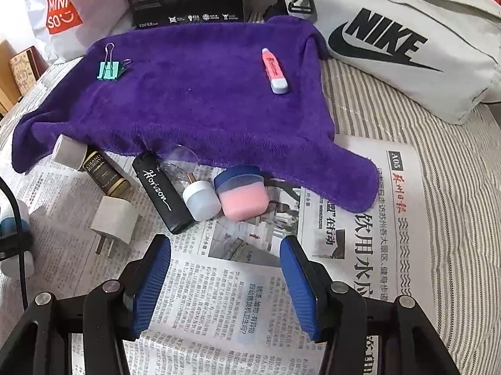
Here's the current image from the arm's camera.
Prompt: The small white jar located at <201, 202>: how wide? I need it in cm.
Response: Probably around 2.2 centimetres.

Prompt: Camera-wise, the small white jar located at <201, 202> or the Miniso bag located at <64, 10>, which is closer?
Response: Should be the small white jar.

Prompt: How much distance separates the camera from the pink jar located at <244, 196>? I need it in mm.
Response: Somewhere near 166 millimetres.

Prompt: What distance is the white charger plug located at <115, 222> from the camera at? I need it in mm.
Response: Approximately 158 millimetres.

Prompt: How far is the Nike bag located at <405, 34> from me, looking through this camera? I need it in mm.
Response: Close to 168 millimetres.

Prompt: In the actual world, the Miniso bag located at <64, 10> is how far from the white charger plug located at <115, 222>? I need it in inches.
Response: They're about 15.1 inches apart.

